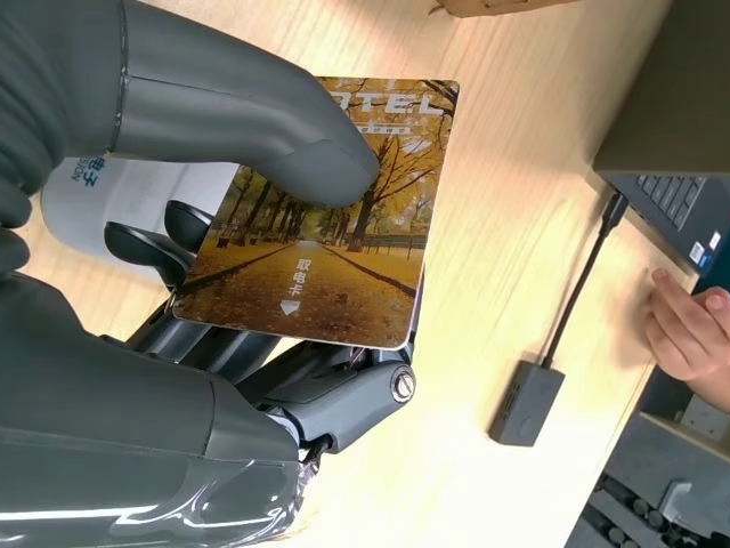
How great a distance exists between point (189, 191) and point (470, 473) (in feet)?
1.059

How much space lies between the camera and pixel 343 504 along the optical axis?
0.328 metres

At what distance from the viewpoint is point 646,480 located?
270.9cm

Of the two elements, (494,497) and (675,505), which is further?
(675,505)

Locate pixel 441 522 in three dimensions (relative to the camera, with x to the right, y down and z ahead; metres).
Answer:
(0.063, 0.202, 0.396)

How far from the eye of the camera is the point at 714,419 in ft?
8.462

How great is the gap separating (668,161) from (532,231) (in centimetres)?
9.4

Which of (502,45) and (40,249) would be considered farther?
(502,45)

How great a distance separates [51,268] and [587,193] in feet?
1.158

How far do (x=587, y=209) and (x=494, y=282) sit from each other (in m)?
0.106

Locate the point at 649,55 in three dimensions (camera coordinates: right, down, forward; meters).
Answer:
(0.210, -0.161, 0.361)

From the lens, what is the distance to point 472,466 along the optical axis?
397mm

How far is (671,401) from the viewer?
2596 mm

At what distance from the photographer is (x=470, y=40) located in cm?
27.8

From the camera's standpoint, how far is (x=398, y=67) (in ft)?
0.849

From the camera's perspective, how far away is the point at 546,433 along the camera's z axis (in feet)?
1.458
